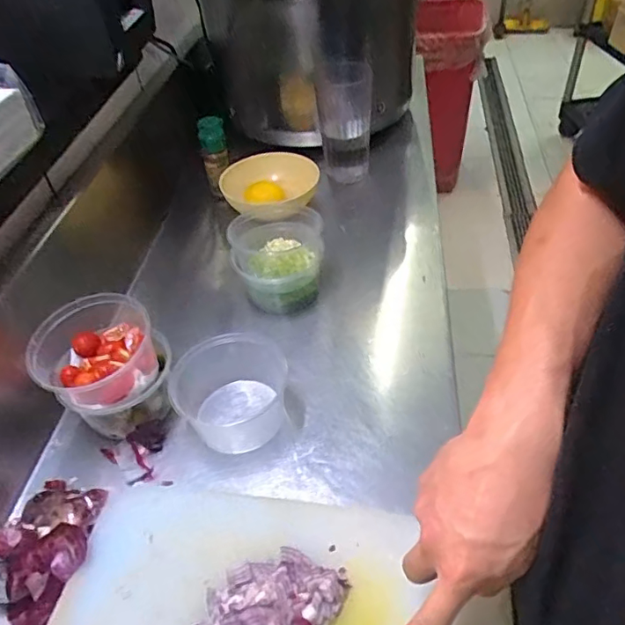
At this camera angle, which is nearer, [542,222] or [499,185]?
[542,222]

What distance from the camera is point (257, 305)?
66.6cm

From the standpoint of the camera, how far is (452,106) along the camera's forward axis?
1.835 metres

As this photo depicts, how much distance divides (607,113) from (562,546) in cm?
26.1

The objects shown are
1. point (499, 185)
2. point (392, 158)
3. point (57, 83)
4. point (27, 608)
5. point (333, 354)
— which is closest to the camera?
point (27, 608)

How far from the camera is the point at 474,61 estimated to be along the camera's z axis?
67.67 inches

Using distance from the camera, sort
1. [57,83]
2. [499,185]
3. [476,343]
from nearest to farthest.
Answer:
[57,83], [476,343], [499,185]

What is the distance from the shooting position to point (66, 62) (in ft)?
2.454

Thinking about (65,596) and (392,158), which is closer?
(65,596)

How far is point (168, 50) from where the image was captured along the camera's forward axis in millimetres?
785

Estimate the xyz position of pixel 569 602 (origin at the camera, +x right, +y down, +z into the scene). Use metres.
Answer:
(0.145, 0.164, 0.305)

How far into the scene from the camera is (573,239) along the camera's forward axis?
0.369m

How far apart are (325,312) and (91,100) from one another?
583mm

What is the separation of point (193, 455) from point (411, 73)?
0.785 metres

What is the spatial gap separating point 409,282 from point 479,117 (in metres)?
1.636

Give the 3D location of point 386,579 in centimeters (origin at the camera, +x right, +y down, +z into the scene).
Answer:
(5.6, 20.4, 41.0)

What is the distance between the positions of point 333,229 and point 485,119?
160.5 centimetres

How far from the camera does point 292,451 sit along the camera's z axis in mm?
528

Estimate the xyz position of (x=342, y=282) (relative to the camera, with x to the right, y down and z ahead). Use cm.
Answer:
(4.9, -4.9, 86.6)

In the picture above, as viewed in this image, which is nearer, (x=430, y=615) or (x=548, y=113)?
(x=430, y=615)

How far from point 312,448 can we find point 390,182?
516 mm

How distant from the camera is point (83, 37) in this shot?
68.4 cm

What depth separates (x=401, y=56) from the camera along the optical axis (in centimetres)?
96.1
